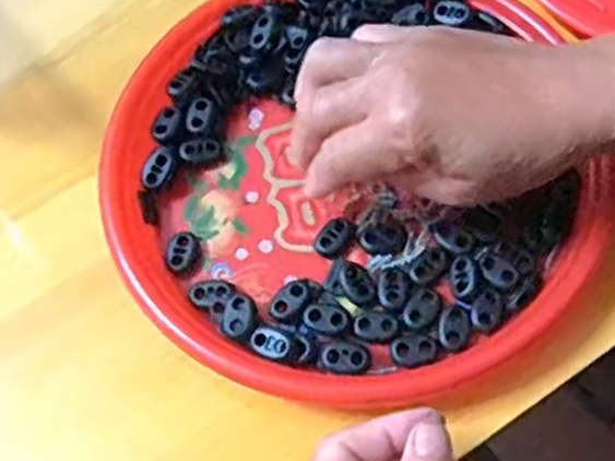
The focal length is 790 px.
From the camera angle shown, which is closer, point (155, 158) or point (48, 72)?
point (155, 158)

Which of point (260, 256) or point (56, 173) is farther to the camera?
point (56, 173)

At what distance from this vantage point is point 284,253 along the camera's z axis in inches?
14.92

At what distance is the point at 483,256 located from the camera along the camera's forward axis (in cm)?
36.2

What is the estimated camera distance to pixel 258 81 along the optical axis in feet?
1.360

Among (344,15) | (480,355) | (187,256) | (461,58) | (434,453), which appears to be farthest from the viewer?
(344,15)

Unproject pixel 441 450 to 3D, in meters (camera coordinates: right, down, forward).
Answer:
(0.048, 0.079, 0.278)

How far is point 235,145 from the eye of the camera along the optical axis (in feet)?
1.342

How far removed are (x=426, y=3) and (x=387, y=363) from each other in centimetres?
19.1

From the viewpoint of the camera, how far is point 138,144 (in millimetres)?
396

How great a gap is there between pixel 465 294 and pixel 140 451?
164mm

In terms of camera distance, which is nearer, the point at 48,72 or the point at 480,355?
the point at 480,355

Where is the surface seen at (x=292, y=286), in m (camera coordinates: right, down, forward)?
(-0.007, 0.026, 0.361)

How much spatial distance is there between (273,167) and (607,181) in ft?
0.533

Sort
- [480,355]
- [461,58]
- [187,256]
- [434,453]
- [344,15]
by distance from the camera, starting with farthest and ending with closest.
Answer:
[344,15] → [187,256] → [480,355] → [461,58] → [434,453]

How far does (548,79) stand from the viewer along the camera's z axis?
0.303 metres

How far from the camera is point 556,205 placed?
14.29 inches

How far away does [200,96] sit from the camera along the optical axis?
408 mm

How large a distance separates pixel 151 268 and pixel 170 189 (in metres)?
0.051

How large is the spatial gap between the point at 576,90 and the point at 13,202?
0.923ft

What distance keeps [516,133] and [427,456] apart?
12.4cm

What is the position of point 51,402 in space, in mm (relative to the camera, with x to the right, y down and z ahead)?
(-117, 79, 367)

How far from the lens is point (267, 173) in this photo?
400 mm
